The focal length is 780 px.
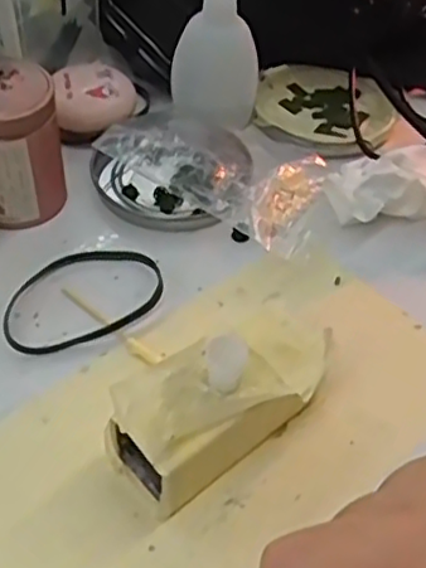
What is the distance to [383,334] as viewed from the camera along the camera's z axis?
33.6cm

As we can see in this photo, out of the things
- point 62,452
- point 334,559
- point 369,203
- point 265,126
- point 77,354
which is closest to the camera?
point 334,559

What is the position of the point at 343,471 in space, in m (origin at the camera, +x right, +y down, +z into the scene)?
(0.049, 0.070, 0.294)

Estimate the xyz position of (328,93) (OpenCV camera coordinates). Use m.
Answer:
(0.068, -0.113, 0.454)

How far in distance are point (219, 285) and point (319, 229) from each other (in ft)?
0.197

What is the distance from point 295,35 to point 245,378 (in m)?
0.247

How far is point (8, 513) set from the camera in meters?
0.280

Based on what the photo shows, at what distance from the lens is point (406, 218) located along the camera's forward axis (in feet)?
1.255

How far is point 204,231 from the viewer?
14.37 inches

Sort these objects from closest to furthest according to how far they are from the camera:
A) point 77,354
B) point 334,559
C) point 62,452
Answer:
point 334,559 → point 62,452 → point 77,354

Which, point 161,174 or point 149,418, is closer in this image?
point 149,418

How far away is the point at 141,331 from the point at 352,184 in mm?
123

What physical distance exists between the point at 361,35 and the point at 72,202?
189 millimetres

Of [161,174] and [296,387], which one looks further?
[161,174]

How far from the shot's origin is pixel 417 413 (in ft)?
1.015

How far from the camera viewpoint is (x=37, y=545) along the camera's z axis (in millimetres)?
272

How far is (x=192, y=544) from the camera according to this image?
10.78 inches

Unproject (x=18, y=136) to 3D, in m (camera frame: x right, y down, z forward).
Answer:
(-0.082, -0.063, 0.332)

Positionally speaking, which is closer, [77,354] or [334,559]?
[334,559]

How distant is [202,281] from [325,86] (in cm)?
17.2

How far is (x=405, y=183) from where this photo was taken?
364 millimetres

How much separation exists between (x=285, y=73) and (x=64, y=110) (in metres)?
0.135

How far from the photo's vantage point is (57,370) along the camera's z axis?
1.042 feet
